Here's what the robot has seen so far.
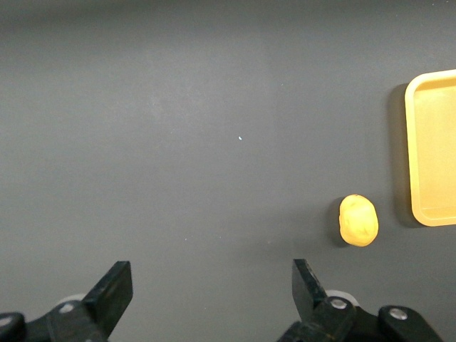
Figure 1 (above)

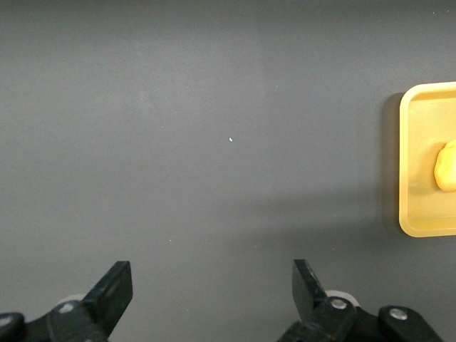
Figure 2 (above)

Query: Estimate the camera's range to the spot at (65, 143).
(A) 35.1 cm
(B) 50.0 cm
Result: B
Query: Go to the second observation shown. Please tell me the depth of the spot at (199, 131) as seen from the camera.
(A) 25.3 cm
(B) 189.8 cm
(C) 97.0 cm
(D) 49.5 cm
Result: D
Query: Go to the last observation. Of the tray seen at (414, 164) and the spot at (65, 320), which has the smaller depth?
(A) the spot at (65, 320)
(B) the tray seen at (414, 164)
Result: A
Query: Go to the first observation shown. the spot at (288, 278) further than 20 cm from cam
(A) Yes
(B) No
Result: A
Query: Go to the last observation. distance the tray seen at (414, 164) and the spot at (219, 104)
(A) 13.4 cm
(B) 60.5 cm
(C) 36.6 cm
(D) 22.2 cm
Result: C
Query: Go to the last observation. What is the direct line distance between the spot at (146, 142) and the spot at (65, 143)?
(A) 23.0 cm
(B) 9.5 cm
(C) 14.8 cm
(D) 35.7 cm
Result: C
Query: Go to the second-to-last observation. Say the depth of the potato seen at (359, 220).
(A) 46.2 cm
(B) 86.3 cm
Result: A
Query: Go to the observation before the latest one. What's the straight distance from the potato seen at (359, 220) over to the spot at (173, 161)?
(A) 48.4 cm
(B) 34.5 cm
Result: B
